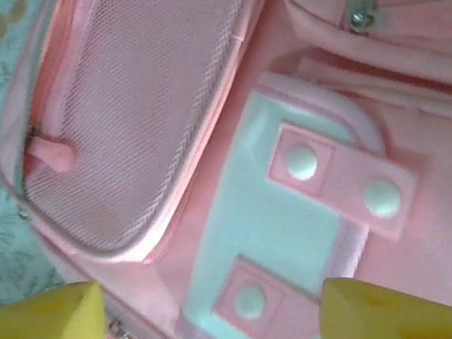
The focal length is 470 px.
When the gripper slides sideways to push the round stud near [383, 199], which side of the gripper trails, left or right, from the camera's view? left
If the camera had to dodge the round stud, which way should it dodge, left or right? left
